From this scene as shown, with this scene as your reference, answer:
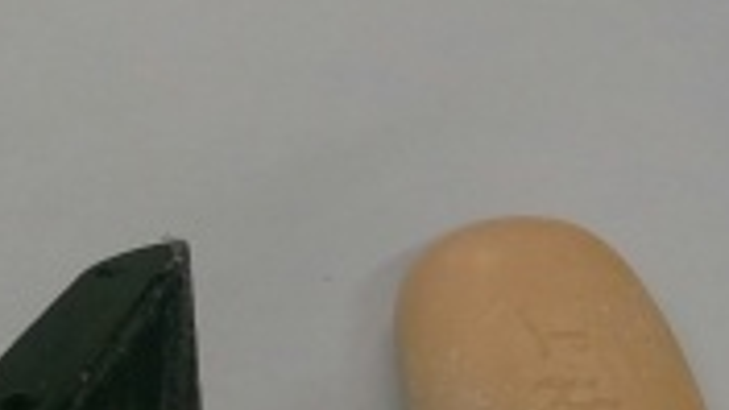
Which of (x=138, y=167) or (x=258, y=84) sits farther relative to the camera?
(x=258, y=84)

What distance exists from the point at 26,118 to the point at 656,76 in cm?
17.8

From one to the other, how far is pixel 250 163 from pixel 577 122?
90 mm

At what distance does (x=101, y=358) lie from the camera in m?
0.076

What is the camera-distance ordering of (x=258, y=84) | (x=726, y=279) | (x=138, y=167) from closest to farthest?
(x=726, y=279) < (x=138, y=167) < (x=258, y=84)

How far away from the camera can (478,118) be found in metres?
0.249

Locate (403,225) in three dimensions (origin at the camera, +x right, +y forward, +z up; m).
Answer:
(0.010, 0.225, -0.005)

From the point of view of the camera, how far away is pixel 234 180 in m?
0.235

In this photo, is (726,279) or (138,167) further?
(138,167)

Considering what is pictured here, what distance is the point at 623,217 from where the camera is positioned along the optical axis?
8.91 inches

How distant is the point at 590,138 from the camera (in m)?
0.244

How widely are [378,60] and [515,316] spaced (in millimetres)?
111

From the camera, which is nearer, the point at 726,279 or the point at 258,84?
the point at 726,279

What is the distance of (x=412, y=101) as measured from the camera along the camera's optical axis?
254 millimetres

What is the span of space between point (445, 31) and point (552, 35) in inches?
1.27

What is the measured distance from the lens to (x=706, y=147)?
0.241 metres

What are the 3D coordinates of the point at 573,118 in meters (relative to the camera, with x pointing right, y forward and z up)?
(0.058, 0.249, 0.024)

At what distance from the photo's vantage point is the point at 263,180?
235mm

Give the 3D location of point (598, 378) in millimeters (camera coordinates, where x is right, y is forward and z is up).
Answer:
(45, 169, -33)

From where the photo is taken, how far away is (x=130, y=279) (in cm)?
9.0

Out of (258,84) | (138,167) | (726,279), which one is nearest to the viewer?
(726,279)

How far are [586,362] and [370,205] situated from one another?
0.077 metres

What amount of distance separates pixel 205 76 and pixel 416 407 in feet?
0.418
